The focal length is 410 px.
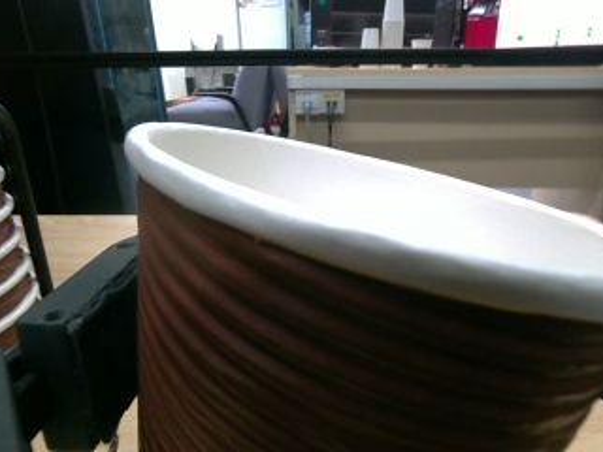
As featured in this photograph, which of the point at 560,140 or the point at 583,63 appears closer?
the point at 583,63

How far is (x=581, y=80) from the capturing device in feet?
4.30

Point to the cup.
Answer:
(366, 311)

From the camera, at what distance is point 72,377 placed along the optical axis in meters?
0.06

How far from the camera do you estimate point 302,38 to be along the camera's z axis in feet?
14.59

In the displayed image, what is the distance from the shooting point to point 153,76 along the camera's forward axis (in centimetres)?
204.3

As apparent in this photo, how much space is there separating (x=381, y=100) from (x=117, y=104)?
936 millimetres

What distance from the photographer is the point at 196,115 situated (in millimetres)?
3313

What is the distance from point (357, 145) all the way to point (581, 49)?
0.72m

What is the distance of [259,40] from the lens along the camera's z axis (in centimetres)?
447.1

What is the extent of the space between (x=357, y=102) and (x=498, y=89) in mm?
488

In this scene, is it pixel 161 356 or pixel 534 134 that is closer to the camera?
pixel 161 356

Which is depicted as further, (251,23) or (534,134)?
(251,23)

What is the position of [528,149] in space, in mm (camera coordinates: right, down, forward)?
(831, -279, 1452)

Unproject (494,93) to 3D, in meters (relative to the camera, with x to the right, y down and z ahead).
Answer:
(0.671, -0.462, 1.384)

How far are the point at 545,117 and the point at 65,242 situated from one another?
5.070 feet

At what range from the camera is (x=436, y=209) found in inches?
5.56

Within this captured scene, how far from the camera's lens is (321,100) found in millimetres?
1439
